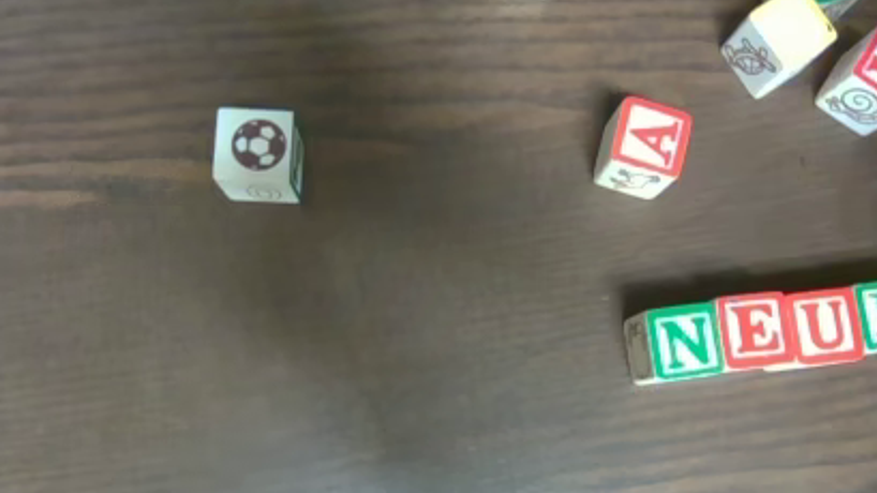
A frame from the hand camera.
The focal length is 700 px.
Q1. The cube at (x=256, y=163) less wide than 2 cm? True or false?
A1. False.

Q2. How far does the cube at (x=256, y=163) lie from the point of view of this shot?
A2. About 27.6 cm.

